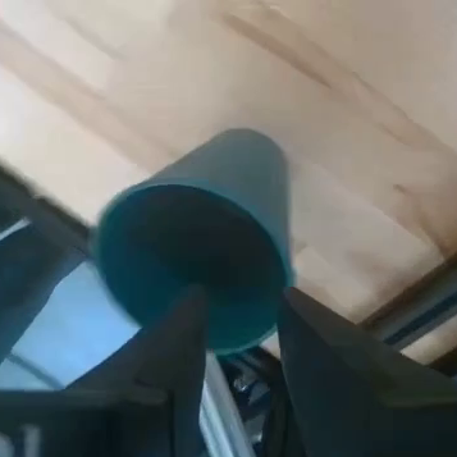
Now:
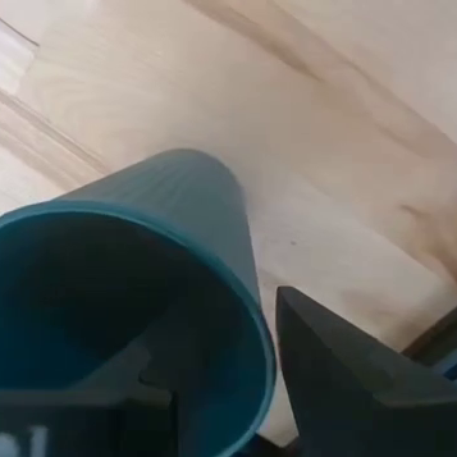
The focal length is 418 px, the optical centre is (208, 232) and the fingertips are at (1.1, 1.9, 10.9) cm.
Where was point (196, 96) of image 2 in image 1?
[237, 97]
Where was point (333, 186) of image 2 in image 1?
[341, 168]
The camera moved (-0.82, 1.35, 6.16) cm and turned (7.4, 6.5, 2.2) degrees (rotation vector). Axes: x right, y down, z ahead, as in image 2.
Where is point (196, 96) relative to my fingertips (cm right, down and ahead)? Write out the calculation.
In image 1: (237, 97)
Lens distortion: small
With the camera's turn undone = (237, 97) rotated by (-7.4, -6.5, -2.2) degrees = (185, 155)
Parallax in y = 155 - 96 = 59 px
Pixels from centre = 155 - 232 = -77 px
Depth = (focal length * move down - pixels from centre * move ahead) / parallax = (418 * 1.35 - (-77) * 6.16) / 59 = (564.3 - (-474.32)) / 59 = 1038.62 / 59 = 17.6 cm
Right of the camera = (x - centre x) * depth / focal length = (196 - 208) * 17.6 / 418 = -0.5 cm
Down from the camera = (y - centre y) * depth / focal length = (96 - 232) * 17.6 / 418 = -5.7 cm
Offset = (right, down, depth) - fingertips = (-0.5, -5.7, 17.6) - (1.1, 1.9, 10.9) = (-1.6, -7.6, 6.7) cm
Is that point where the fingertips would close? no
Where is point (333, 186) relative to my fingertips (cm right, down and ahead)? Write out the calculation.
In image 1: (341, 168)
Lens distortion: small
With the camera's turn undone = (341, 168) rotated by (-7.4, -6.5, -2.2) degrees = (288, 220)
Parallax in x = 288 - 333 = -45 px
Pixels from centre = 288 - 208 = 80 px
Depth = (focal length * move right - pixels from centre * move ahead) / parallax = (418 * (-0.82) - 80 * 6.16) / (-45) = (-342.76 - 492.8) / (-45) = -835.56 / (-45) = 18.6 cm
Right of the camera = (x - centre x) * depth / focal length = (333 - 208) * 18.6 / 418 = 5.6 cm
Down from the camera = (y - centre y) * depth / focal length = (186 - 232) * 18.6 / 418 = -2.0 cm
Offset = (right, down, depth) - fingertips = (5.6, -2.0, 18.6) - (1.1, 1.9, 10.9) = (4.5, -3.9, 7.7) cm
Is that point where the fingertips would close? no
